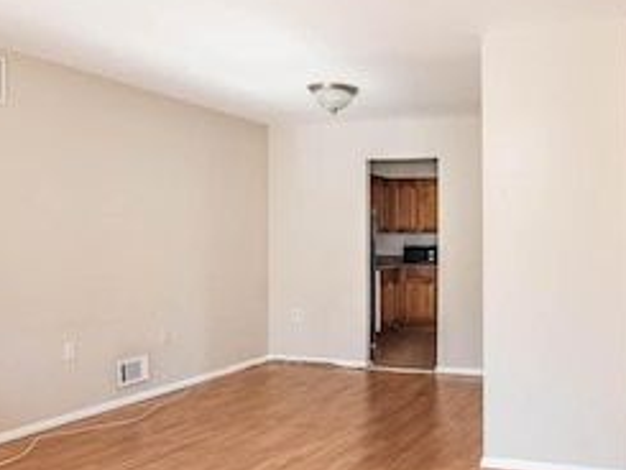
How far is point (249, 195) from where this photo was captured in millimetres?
6883

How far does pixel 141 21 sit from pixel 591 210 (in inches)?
106

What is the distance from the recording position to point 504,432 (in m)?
3.62

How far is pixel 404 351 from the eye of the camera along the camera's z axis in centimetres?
743

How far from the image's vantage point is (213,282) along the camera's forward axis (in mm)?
6356

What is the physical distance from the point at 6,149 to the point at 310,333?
344 cm

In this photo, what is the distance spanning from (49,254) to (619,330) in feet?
12.3

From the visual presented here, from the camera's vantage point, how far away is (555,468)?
3464 mm

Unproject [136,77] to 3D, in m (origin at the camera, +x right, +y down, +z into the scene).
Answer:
(-1.23, -1.14, 5.23)

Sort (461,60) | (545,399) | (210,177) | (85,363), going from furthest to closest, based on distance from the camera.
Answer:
(210,177), (85,363), (461,60), (545,399)

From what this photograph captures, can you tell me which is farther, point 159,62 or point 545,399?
point 159,62

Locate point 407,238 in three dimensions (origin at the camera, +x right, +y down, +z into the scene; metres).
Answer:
(1.42, 0.07, 9.29)

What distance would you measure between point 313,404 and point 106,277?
184 centimetres

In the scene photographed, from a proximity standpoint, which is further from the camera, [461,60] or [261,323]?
[261,323]

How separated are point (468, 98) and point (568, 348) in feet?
8.87

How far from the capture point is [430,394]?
17.9 ft

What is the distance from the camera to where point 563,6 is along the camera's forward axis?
3.21m

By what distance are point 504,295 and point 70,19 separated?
2838mm

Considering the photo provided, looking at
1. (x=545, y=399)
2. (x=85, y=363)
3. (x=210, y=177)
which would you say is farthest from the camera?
(x=210, y=177)

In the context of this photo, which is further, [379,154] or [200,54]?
[379,154]

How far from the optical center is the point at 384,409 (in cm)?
501

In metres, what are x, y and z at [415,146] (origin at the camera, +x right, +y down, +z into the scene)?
(1.08, -0.87, 6.54)

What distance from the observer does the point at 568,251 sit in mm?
3478
